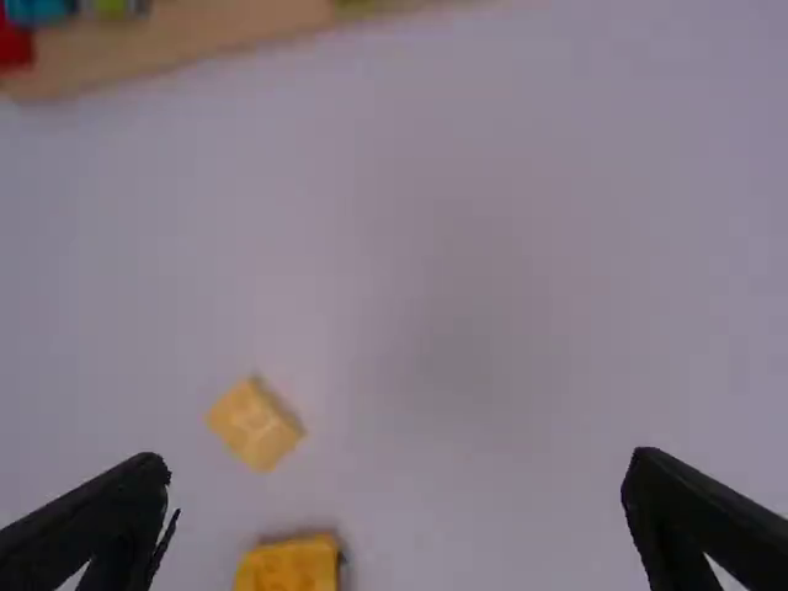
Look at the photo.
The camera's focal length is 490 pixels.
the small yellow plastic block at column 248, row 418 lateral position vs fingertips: 0.086 metres to the left
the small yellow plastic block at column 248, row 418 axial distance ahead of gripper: 0.149 metres
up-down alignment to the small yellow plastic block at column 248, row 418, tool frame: 0.108 metres down
